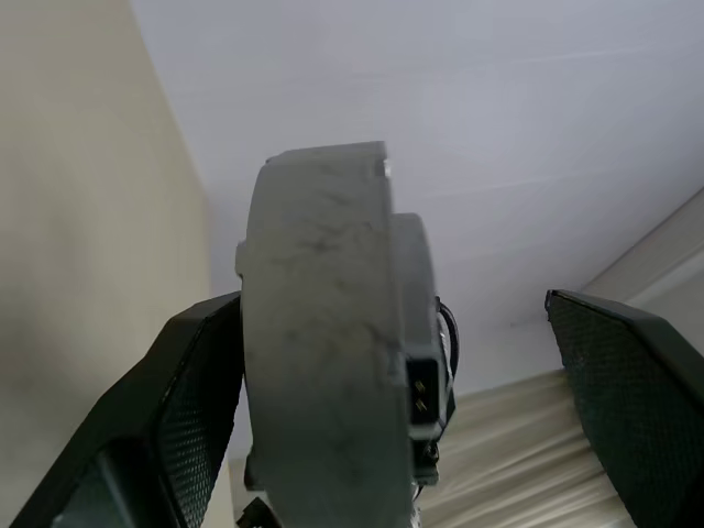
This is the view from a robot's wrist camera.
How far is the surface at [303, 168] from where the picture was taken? 3.6 in.
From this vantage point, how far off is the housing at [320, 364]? 2.7 in.
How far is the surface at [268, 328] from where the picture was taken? 2.8 in.
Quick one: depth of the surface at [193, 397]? 2.7 in.
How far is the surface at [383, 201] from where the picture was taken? 3.2 in.
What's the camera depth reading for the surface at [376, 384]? 2.7 in.
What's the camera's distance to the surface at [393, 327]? 2.8 in.
